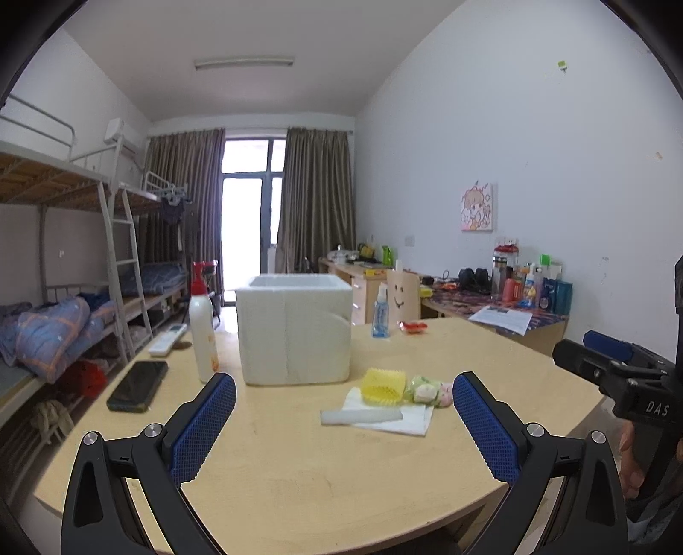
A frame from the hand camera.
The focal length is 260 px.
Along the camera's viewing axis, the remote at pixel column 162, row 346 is 47 centimetres out.
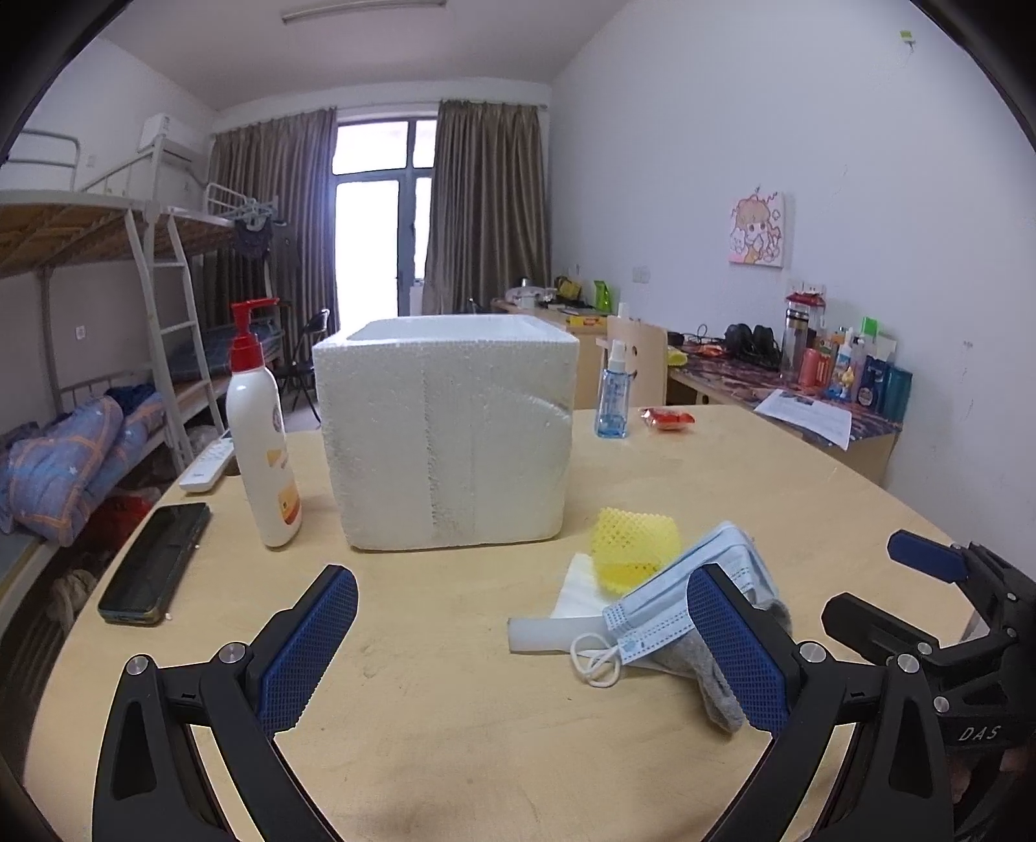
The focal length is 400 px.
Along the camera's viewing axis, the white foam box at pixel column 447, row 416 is 26 centimetres out.
